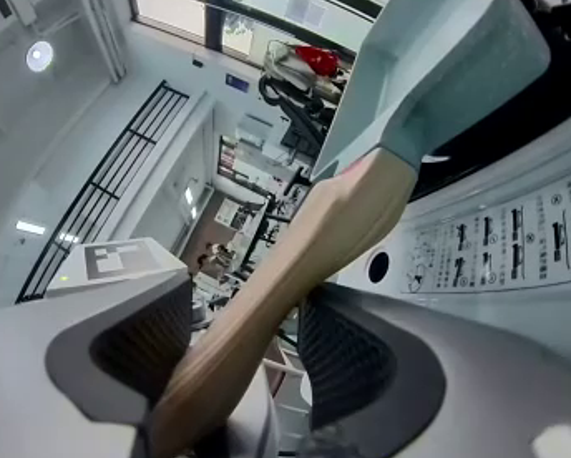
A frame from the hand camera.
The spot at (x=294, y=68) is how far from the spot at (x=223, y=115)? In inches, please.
96.2
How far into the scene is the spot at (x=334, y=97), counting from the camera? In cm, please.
324.4
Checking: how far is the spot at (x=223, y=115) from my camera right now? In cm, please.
476.3
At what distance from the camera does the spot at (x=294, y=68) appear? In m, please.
2.831
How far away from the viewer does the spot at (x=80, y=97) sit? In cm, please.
356.1
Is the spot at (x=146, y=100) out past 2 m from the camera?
yes
